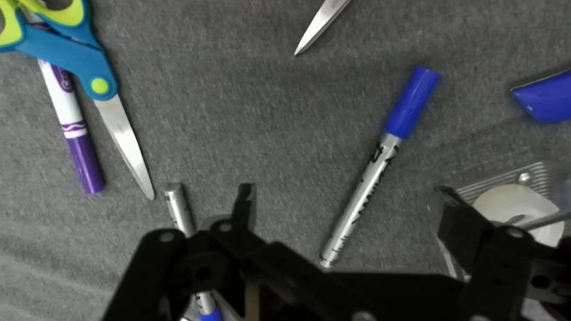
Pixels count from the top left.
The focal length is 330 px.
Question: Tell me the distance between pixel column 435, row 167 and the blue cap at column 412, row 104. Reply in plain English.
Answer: The distance of pixel column 435, row 167 from the blue cap at column 412, row 104 is about 0.058 m.

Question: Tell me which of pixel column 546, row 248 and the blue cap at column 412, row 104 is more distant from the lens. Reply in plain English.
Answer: Out of pixel column 546, row 248 and the blue cap at column 412, row 104, the one further from the camera is the blue cap at column 412, row 104.

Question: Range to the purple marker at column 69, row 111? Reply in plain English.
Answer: Relative to the camera, the purple marker at column 69, row 111 sits at a depth of 0.232 m.

